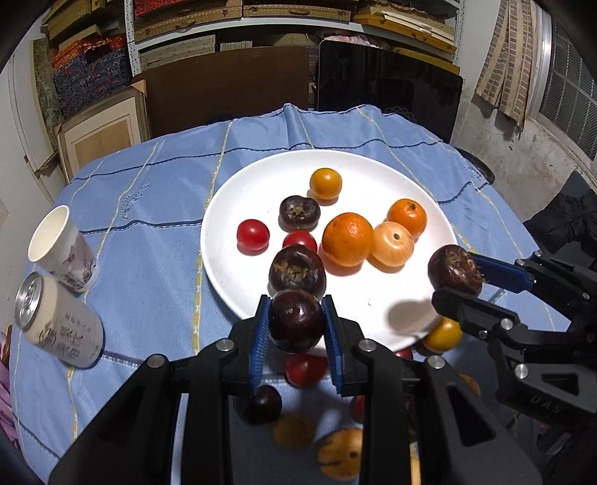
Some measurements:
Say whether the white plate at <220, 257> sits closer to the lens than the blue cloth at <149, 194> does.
Yes

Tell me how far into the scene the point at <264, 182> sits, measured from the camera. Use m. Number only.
0.264

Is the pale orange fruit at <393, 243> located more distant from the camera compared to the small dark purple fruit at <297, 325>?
Yes

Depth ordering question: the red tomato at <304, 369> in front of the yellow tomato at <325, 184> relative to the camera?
Yes

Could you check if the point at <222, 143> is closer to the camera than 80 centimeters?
Yes

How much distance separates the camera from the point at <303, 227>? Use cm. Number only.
22.1

